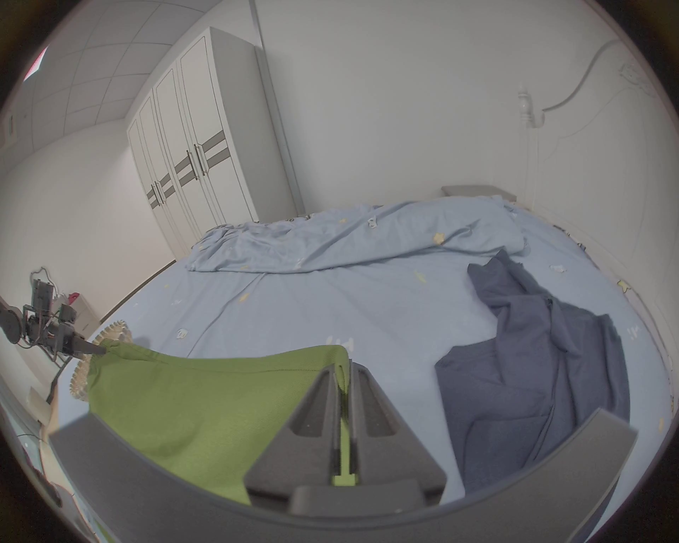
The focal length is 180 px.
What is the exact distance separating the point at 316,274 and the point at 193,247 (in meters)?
0.893

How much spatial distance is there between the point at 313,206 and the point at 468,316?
4.932ft

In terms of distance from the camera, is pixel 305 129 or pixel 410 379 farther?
pixel 305 129

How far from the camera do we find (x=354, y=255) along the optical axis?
1.533 feet

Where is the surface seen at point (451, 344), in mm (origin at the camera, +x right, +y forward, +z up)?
(165, 230, -105)

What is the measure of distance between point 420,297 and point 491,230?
295 mm

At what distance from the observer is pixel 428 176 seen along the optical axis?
1.172 metres

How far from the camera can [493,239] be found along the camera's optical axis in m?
0.369

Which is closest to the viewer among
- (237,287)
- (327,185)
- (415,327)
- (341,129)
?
(415,327)

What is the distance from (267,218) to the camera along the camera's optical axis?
1224mm

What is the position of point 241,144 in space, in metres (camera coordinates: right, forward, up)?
(-0.616, 0.932, 0.808)

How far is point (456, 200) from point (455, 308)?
44.6 centimetres

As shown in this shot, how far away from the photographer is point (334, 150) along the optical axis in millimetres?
1240

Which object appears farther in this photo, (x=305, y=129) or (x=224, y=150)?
(x=305, y=129)

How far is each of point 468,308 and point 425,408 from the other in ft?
0.617

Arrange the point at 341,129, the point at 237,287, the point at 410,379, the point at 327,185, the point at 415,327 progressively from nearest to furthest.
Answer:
1. the point at 410,379
2. the point at 415,327
3. the point at 237,287
4. the point at 341,129
5. the point at 327,185

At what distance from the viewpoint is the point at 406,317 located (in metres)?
0.292

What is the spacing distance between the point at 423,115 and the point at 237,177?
1315 millimetres

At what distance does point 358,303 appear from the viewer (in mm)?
348

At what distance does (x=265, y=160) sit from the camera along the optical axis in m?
1.160

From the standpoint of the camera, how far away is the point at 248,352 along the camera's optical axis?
0.948 feet

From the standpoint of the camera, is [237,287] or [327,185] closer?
[237,287]

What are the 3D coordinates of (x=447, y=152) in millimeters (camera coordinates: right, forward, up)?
(775, 1035, 848)
